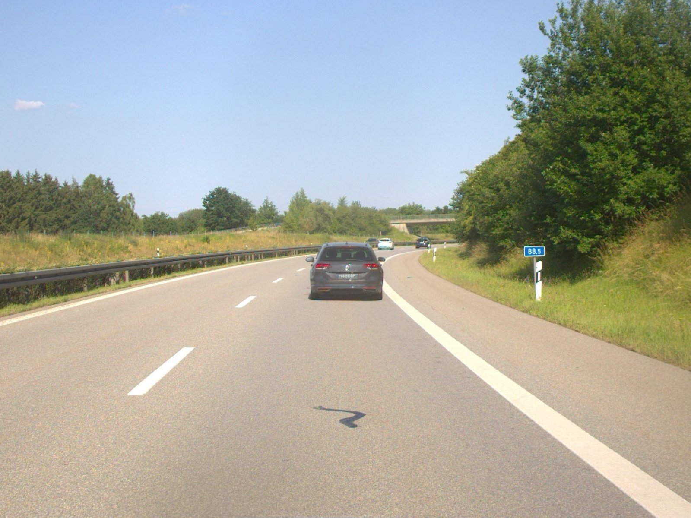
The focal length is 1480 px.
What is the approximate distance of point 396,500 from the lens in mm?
8464

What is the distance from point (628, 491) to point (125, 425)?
14.6 feet

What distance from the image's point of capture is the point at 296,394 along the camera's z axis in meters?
14.1

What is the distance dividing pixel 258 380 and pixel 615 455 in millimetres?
5721

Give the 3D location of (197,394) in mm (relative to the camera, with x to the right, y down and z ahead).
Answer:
(-1399, 1273, 13945)

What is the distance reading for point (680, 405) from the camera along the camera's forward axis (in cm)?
1347

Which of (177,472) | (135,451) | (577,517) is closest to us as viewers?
(577,517)

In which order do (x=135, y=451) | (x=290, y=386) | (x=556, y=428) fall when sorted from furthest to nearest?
(x=290, y=386) > (x=556, y=428) > (x=135, y=451)

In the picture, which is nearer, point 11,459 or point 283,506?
point 283,506

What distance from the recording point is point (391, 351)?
1919cm

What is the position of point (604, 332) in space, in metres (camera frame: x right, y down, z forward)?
(4.04, 1.14, 23.19)

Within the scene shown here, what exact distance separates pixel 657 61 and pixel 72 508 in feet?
136

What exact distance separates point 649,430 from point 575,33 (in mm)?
37529

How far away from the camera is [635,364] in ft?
57.9

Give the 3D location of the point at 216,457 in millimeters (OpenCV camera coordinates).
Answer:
(-882, 1348, 10089)

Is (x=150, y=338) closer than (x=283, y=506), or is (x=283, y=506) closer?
(x=283, y=506)

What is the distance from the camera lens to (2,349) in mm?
19038

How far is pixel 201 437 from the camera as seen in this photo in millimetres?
11090

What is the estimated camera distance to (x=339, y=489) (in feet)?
29.1

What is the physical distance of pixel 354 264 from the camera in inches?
1343

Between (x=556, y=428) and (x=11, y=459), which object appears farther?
(x=556, y=428)

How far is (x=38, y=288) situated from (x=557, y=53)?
22.1m

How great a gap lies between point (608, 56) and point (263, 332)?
26087 mm
